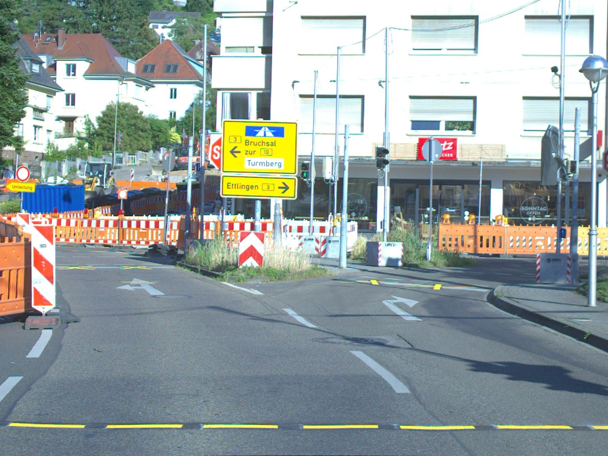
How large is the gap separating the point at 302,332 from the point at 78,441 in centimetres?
762

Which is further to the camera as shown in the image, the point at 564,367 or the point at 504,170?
the point at 504,170

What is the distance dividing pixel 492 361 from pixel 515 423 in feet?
12.9

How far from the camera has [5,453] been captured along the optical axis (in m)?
8.07

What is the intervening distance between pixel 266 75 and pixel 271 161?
2190cm

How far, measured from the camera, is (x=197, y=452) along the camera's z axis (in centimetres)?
811

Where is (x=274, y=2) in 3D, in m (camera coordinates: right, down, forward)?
(-1.14, -8.71, 50.46)

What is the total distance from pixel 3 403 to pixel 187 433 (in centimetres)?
185

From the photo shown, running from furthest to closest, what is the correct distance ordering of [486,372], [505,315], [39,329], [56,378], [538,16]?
1. [538,16]
2. [505,315]
3. [39,329]
4. [486,372]
5. [56,378]

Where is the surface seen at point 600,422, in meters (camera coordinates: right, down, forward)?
(2.18, 1.42, 9.59)

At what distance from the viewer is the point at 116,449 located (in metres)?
8.23

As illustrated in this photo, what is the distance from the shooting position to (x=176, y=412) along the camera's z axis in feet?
31.9

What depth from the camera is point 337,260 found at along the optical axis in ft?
116

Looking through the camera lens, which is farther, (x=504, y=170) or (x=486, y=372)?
(x=504, y=170)

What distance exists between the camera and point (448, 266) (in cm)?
3298

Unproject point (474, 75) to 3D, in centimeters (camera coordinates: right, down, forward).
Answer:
(633, -563, 4845)

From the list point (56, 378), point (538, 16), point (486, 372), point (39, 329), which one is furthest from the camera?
point (538, 16)

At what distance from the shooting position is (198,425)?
365 inches

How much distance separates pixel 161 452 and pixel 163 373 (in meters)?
3.79

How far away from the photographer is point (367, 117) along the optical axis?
162 ft

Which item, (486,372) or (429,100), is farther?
(429,100)

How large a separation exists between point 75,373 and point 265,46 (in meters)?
39.9

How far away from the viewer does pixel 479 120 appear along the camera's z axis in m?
48.6
